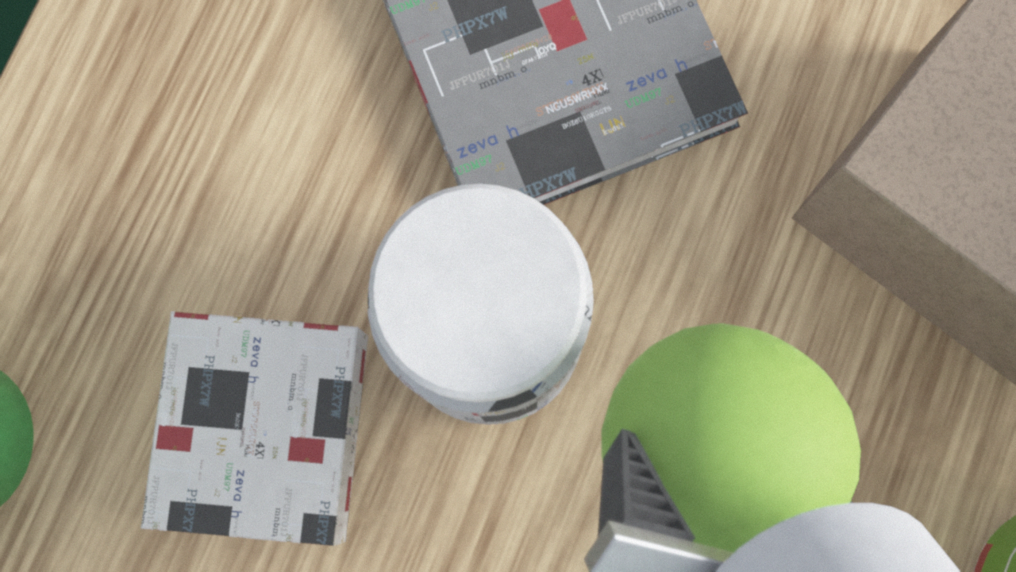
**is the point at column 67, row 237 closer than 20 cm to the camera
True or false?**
False

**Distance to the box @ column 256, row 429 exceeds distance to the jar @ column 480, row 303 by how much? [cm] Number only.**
7.5

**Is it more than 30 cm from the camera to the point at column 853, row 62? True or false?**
True

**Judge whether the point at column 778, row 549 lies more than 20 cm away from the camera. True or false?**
True

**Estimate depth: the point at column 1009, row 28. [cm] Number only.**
39.4

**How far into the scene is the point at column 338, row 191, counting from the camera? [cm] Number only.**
47.0

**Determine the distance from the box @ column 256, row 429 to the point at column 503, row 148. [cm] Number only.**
14.7

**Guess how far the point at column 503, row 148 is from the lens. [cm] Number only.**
45.2

